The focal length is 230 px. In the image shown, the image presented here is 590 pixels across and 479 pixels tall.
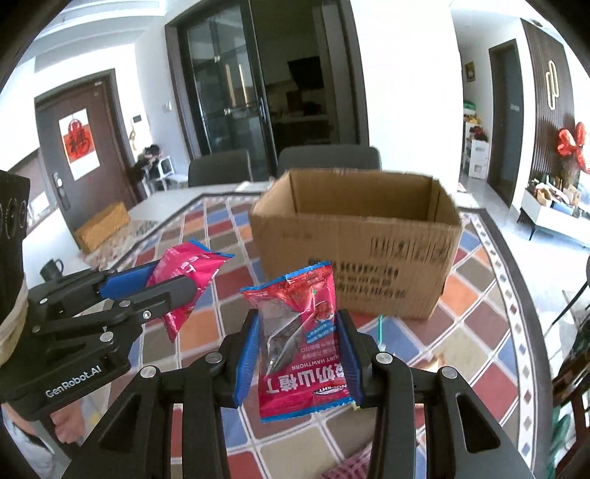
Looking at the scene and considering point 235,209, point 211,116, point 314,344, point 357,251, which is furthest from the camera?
point 211,116

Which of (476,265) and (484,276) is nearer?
(484,276)

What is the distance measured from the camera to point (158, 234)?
606 mm

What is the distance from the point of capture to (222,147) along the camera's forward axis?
1.78 metres

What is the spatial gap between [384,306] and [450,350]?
0.11 meters

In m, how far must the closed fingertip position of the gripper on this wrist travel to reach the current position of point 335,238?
0.12

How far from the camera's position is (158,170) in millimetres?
1781

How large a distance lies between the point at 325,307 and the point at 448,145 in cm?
145.9

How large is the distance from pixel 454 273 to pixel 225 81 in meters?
1.95

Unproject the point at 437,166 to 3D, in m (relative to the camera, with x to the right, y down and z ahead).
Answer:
(0.867, -0.543, 1.154)

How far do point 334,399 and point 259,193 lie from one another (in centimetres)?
69.5

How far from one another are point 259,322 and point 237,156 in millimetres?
974

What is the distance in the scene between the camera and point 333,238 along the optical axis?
227 mm

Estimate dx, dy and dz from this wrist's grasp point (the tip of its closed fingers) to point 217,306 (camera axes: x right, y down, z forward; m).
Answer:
(-0.133, 0.049, 0.215)

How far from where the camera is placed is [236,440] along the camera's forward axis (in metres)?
0.18

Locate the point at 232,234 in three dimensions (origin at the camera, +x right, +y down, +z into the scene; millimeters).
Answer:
(-157, -46, 522)

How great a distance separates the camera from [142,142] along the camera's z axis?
1723 mm

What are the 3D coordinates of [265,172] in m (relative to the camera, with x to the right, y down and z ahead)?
(-0.274, -0.670, 1.787)

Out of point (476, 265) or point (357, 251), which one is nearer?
point (357, 251)

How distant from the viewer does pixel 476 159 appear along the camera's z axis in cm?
237.7

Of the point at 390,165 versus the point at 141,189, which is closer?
the point at 390,165

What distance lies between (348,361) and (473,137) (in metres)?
3.78

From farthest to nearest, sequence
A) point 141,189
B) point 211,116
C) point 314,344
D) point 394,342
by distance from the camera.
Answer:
point 141,189 → point 211,116 → point 394,342 → point 314,344

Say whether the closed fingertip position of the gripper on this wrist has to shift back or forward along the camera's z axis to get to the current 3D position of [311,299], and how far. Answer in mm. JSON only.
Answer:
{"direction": "back", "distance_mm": 19}

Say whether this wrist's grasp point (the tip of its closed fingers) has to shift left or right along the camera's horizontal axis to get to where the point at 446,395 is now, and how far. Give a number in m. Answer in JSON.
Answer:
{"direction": "right", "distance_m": 0.046}

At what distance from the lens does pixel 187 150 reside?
1769 mm

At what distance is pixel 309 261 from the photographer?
25.7cm
